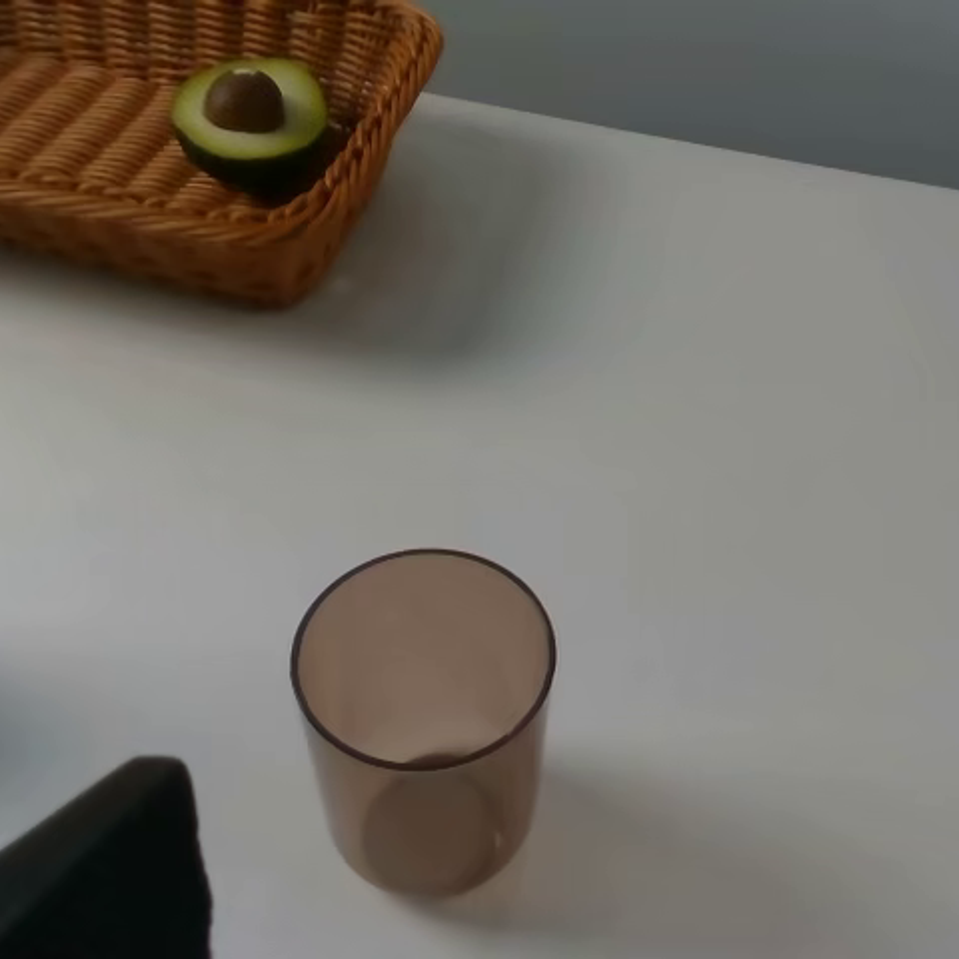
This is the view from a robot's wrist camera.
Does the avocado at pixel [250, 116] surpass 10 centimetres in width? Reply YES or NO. NO
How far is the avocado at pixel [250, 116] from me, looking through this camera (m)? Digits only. 0.540
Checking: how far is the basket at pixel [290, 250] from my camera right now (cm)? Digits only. 48.8
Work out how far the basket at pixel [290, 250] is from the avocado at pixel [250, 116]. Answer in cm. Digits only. 9.2
